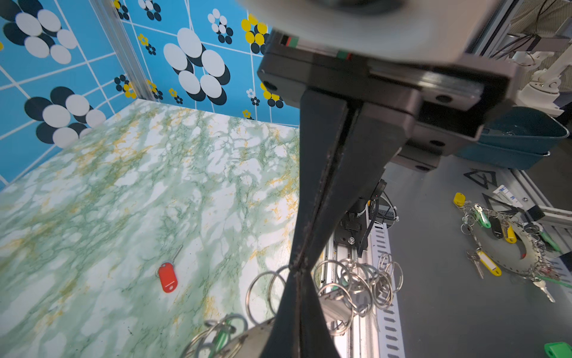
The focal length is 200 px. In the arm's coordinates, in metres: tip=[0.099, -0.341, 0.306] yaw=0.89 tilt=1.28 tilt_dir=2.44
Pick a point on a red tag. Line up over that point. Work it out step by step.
Red tag: at (167, 277)
Going straight down, the gripper lands at: (282, 357)
Gap right in the image: about -0.202 m
Gap up in the image: about 0.097 m
Image right, in the arm's axes = (cos(yaw), sin(yaw)) = (cos(0.89), sin(0.89)) = (0.629, 0.777)
Image up, in the arm's axes = (-sin(yaw), cos(yaw)) = (-0.777, 0.629)
Move = gap right * image right + gap up * image up = -0.202 * (0.629, 0.777) + 0.097 * (-0.777, 0.629) = (-0.202, -0.096) m
Target = tip + move = (0.099, -0.341) + (-0.202, -0.096) = (-0.103, -0.437) m
Length of the move = sqrt((-0.202)^2 + (-0.096)^2) = 0.224 m
Lined up before moving (within 0.02 m)? 0.224 >= 0.02, so no
